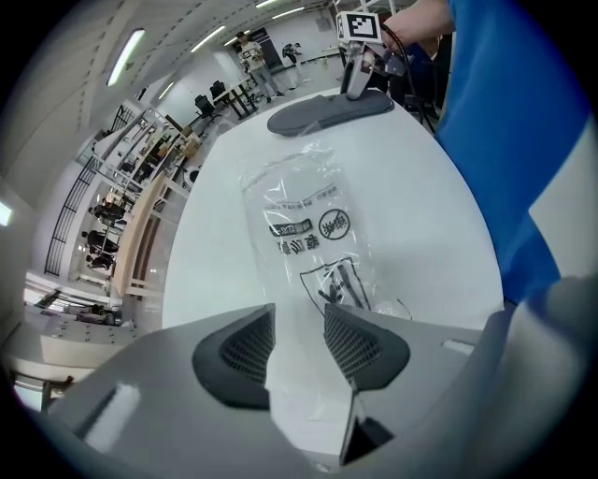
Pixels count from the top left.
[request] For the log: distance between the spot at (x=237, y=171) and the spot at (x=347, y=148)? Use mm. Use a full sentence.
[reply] The distance of the spot at (x=237, y=171) from the spot at (x=347, y=148) is about 244 millimeters.
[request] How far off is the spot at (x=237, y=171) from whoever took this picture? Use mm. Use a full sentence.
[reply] The photo places the spot at (x=237, y=171) at a depth of 303 millimeters.
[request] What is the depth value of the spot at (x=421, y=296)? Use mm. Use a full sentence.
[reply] The z-distance from the camera to the spot at (x=421, y=296) is 110 millimeters.
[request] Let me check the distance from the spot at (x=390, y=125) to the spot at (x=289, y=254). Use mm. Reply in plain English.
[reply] Straight-line distance, the spot at (x=390, y=125) to the spot at (x=289, y=254): 304 millimeters.
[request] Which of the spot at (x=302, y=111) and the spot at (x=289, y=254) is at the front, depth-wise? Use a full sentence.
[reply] Between the spot at (x=302, y=111) and the spot at (x=289, y=254), the one closer to the camera is the spot at (x=289, y=254).
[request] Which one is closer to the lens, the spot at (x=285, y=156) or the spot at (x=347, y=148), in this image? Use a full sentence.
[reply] Comparing how far the spot at (x=285, y=156) and the spot at (x=347, y=148) are from the camera, the nearer is the spot at (x=347, y=148).
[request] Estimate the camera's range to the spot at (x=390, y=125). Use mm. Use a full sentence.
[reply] The range from the camera to the spot at (x=390, y=125) is 199 millimeters.
